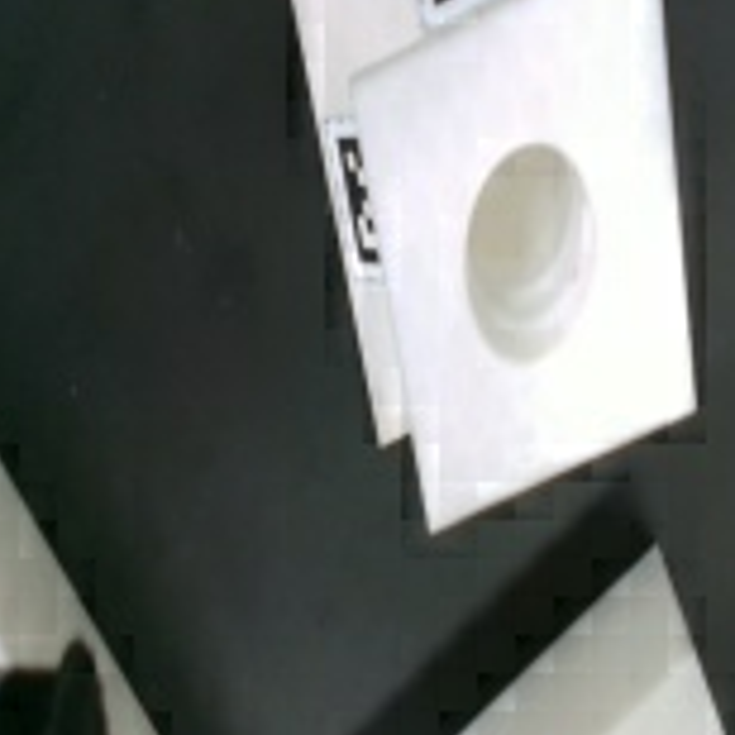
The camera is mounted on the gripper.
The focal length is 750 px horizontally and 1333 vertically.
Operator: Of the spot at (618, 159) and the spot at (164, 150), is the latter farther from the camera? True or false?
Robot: True.
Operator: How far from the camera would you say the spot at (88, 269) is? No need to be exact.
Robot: 8 inches.
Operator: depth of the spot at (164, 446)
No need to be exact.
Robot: 9 inches.
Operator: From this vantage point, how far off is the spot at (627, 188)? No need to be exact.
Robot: 5 inches.
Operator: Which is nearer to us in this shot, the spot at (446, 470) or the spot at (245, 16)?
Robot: The spot at (446, 470).
